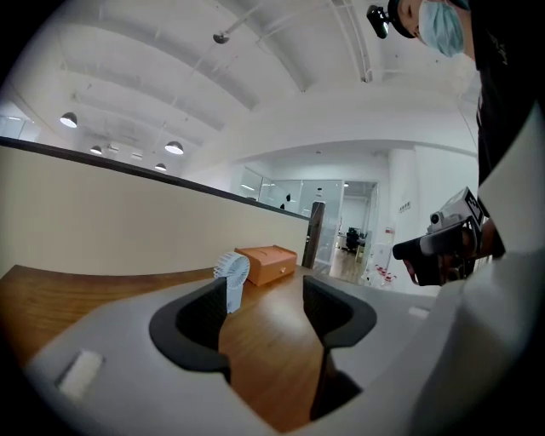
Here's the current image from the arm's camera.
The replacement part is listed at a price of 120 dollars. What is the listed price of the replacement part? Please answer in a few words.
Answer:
120 dollars
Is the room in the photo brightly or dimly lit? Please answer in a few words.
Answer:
Brightly lit
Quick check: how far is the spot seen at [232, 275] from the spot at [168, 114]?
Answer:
15.7ft
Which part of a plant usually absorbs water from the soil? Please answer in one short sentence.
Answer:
The roots usually absorb water from the soil.
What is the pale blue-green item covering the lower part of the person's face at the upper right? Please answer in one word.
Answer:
Mask
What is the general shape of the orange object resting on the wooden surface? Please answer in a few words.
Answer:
A rectangular box
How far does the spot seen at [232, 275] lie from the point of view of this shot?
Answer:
0.7ft
